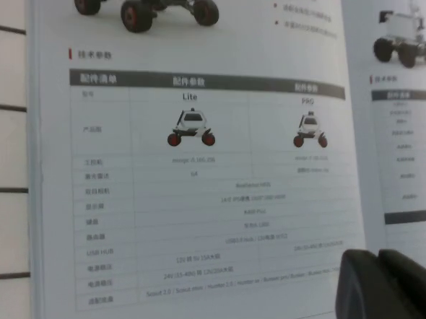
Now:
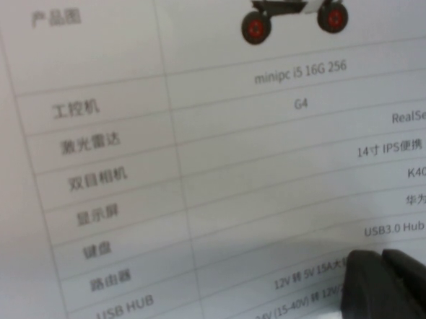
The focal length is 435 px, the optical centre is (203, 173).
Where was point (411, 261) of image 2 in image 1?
on the gripper
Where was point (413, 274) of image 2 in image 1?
on the gripper
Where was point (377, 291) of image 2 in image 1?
on the gripper
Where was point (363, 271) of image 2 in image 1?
on the gripper
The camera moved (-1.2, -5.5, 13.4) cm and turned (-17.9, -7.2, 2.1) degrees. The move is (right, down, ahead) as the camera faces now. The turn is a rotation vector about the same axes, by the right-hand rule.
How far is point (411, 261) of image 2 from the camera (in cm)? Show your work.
Same point in image 1: it moves with the camera, so can't triangulate
Depth ≈ 10.3 cm
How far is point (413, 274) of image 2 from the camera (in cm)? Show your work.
Same point in image 1: it moves with the camera, so can't triangulate
Depth ≈ 9.6 cm
